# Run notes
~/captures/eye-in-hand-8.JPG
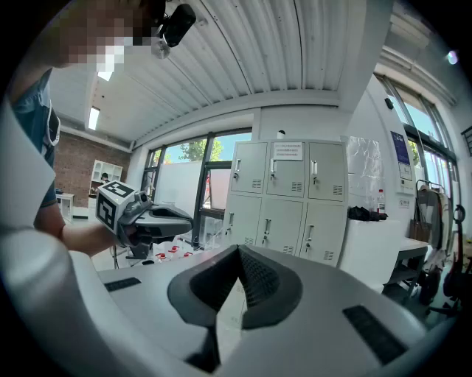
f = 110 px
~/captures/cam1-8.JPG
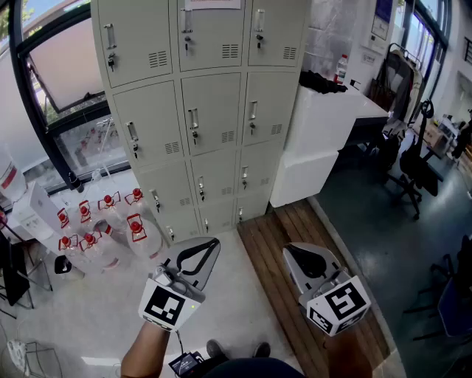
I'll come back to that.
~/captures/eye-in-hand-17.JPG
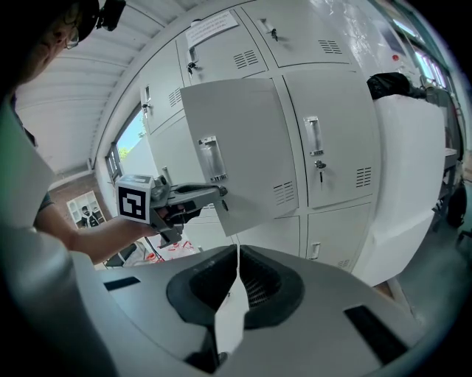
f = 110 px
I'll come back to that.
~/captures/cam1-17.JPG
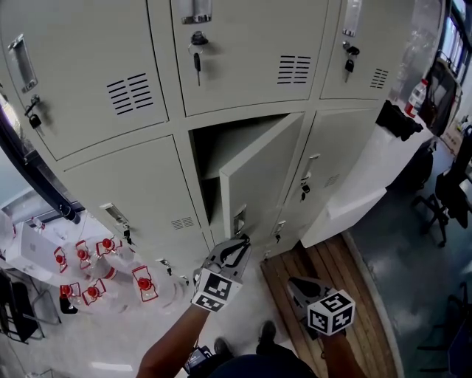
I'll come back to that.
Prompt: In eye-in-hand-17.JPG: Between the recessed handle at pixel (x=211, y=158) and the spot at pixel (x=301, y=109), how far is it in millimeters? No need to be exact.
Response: 297 millimetres

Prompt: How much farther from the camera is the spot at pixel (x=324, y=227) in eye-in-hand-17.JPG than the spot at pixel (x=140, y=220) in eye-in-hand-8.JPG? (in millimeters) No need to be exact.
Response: 189 millimetres

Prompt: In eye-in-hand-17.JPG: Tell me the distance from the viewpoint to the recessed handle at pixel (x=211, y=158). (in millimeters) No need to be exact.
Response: 263 millimetres

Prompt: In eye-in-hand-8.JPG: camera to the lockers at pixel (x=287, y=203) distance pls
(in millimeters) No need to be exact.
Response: 771 millimetres

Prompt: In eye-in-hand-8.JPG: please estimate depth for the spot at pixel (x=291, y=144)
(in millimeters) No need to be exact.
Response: 828 millimetres

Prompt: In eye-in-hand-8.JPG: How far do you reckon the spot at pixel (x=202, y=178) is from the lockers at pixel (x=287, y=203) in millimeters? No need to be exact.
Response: 1597 millimetres

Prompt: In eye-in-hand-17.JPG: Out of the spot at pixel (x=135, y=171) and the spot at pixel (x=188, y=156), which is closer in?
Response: the spot at pixel (x=188, y=156)

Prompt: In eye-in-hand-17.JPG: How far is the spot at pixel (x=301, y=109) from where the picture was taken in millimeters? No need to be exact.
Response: 260 millimetres

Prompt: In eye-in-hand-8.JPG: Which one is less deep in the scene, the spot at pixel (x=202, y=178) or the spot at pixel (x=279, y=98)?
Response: the spot at pixel (x=279, y=98)

